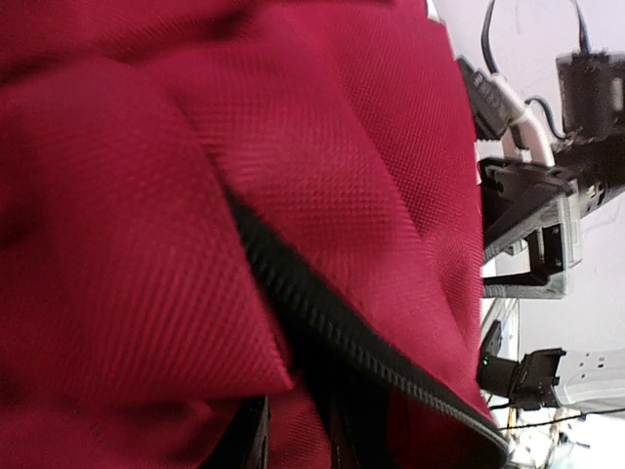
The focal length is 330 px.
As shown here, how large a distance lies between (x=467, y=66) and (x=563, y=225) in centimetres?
10.6

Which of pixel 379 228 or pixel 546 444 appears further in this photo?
pixel 546 444

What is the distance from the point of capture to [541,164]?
175mm

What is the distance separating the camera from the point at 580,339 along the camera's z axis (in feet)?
1.53

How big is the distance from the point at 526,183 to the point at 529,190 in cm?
2.2

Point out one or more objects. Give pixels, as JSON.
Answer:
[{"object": "black zip", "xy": [322, 312]}]

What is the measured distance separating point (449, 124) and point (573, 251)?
0.12 m

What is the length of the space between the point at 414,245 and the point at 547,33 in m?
0.48

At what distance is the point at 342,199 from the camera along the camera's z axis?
0.232 ft

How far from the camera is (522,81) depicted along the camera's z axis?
0.38 m

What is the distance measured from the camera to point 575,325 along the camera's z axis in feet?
1.54

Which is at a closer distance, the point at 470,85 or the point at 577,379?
the point at 470,85

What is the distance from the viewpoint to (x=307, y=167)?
0.07 metres

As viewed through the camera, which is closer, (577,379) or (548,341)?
(577,379)

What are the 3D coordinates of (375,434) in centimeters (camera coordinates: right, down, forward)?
(1.6, 4.7, 6.5)

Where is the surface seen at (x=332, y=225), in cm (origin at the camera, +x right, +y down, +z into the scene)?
(0.6, -0.1, 7.0)

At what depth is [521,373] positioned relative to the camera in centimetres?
38.2

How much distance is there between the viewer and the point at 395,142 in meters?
0.09
